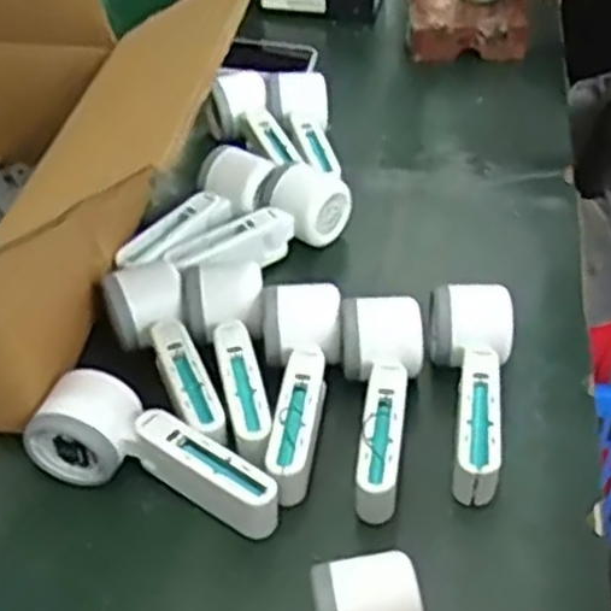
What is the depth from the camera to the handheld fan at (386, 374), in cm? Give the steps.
Edges: (382, 296), (382, 525)
Physical span across the line of sight ≈ 15.3 cm
Span in pixels = 525 - 296 = 229 px
Focal length ≈ 840 px
Distance = focal length * physical span / span in pixels = 840 * 15.3 / 229 = 56.1 cm
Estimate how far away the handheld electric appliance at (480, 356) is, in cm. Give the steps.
Edges: (470, 284), (470, 506)
Physical span across the line of sight ≈ 15.0 cm
Span in pixels = 506 - 284 = 222 px
Distance = focal length * physical span / span in pixels = 840 * 15.0 / 222 = 56.8 cm
